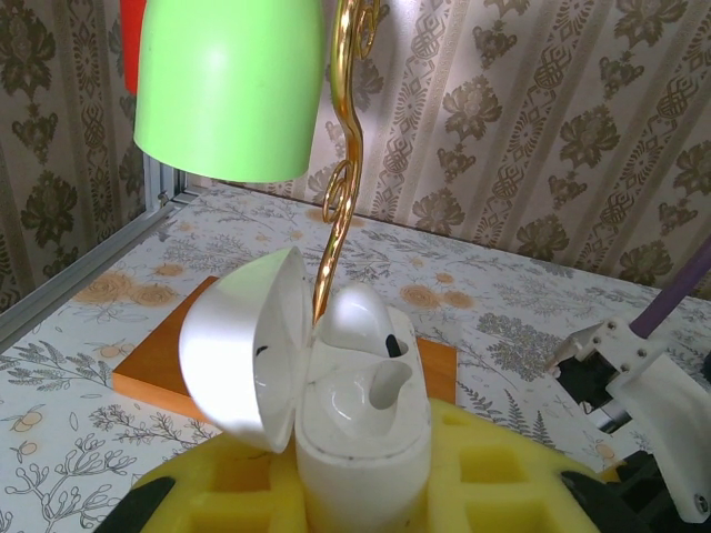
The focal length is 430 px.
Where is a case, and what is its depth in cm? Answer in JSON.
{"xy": [361, 444], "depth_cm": 5.7}
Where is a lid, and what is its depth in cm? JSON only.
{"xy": [239, 350], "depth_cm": 5.6}
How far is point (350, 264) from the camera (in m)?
0.458
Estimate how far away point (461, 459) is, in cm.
6.6
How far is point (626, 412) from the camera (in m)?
0.175
